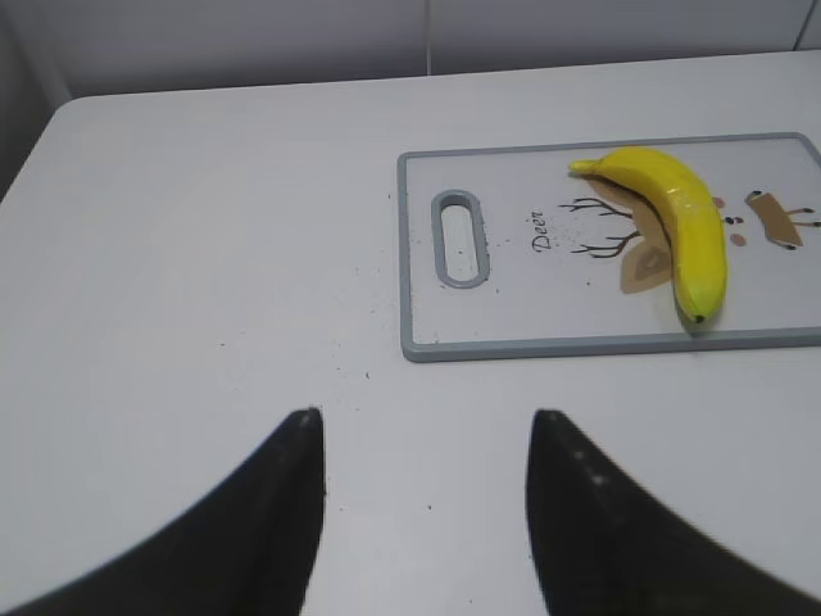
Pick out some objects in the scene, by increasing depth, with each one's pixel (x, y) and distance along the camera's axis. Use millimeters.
yellow banana: [693, 225], 449 mm
white cutting board: [576, 267], 468 mm

